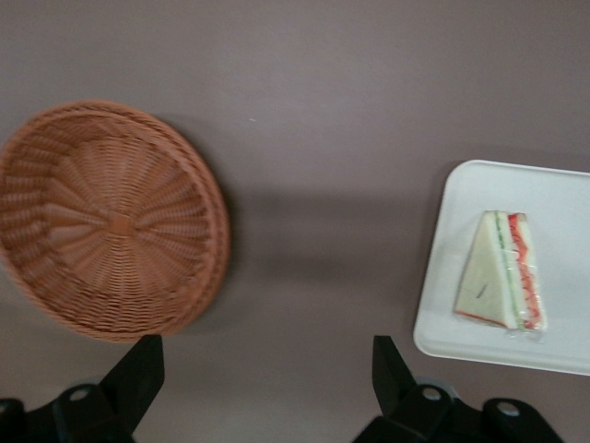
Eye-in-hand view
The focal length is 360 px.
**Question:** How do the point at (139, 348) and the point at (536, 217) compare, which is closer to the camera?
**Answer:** point at (139, 348)

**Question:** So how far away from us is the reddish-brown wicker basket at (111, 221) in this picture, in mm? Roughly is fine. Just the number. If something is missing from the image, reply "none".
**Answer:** 464

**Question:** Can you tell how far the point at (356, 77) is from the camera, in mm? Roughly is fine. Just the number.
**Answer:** 417

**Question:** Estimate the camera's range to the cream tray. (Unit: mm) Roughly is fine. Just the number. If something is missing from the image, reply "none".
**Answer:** 434

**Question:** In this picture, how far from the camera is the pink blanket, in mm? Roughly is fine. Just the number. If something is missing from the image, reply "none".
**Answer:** none

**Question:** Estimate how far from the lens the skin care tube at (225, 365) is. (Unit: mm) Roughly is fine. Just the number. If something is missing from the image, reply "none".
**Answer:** none

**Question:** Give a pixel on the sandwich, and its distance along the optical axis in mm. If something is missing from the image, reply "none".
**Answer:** (502, 272), 395 millimetres

